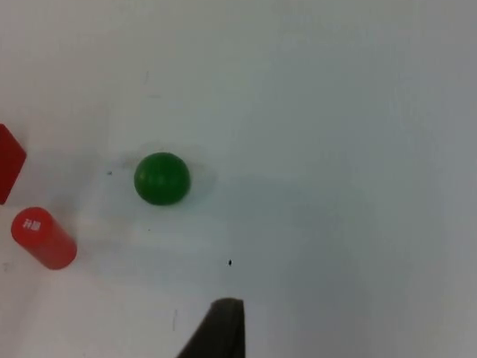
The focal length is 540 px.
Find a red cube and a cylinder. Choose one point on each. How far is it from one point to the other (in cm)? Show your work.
Red cube: at (3, 152), depth ≈ 44.3 cm
Cylinder: at (39, 233), depth ≈ 38.8 cm
Difference in the image plane ≈ 8.0 cm
Depth difference = 44.3 - 38.8 = 5.5 cm
Distance = √(difference in the image plane² + depth difference²) = √(8.0² + 5.5²) = 9.7 cm
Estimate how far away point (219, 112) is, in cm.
50.9
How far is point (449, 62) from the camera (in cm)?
54.1
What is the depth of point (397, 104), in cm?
51.7
